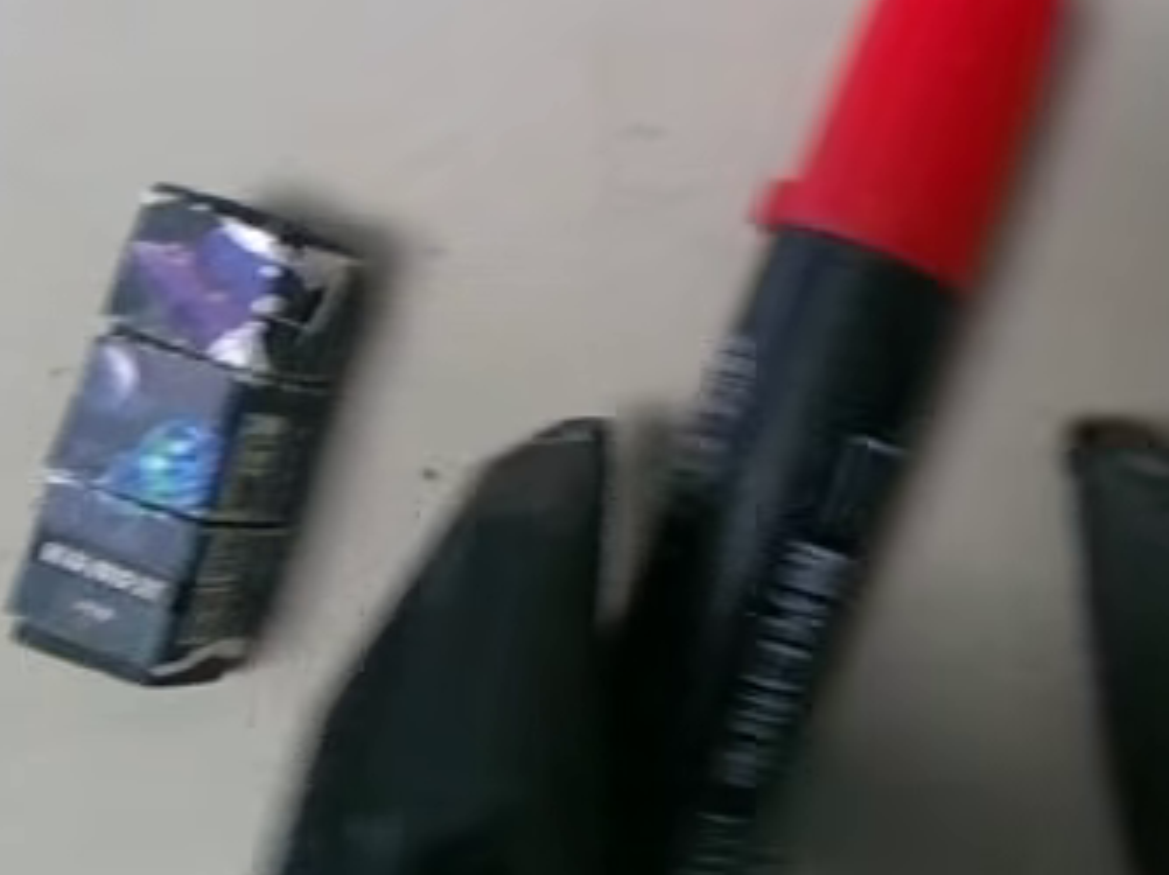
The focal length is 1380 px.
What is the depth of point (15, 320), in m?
0.134
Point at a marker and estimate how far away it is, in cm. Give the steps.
Pixel: (792, 446)
Edges: (703, 392), (900, 466)
Span in pixels = √((900 − 703)² + (466 − 392)²) = 210 px
Actual span ≈ 1.9 cm
Distance from the camera = focal length × actual span / span in pixels = 1380 × 1.9 / 210 = 12.5 cm
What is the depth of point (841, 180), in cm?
12.3
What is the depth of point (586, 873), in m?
0.089
